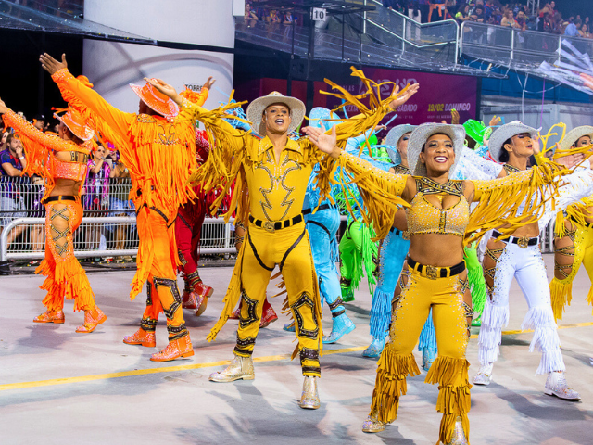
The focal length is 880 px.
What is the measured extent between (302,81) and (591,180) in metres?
14.1

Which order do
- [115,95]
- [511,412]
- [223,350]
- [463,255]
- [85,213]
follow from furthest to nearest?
1. [115,95]
2. [85,213]
3. [223,350]
4. [511,412]
5. [463,255]

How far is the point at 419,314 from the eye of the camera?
494 cm

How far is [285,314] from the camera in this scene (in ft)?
30.1

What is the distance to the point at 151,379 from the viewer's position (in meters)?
6.34

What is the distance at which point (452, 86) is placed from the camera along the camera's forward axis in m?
20.5

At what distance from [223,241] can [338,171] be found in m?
7.20

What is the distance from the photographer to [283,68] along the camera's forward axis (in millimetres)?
20241

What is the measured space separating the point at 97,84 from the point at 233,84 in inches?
135

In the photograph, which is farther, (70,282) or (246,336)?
(70,282)

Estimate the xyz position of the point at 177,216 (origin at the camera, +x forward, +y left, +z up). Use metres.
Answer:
(7.66, 1.04, 0.05)

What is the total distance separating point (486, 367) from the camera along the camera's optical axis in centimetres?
663

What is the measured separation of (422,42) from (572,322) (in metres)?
12.6

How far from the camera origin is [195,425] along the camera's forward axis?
5273 millimetres

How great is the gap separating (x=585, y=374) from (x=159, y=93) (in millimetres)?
4118

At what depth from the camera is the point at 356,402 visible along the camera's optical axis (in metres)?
6.04

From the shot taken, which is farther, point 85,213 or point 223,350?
point 85,213

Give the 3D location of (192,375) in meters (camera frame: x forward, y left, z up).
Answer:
(6.52, 0.78, -1.14)

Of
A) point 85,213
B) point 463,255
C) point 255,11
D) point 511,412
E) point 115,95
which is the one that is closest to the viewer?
point 463,255

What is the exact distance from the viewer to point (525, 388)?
263 inches

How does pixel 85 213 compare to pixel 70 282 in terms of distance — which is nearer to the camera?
pixel 70 282

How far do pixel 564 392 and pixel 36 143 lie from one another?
4933 millimetres

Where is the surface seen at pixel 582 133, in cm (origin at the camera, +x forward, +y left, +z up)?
(756, -241, 74)
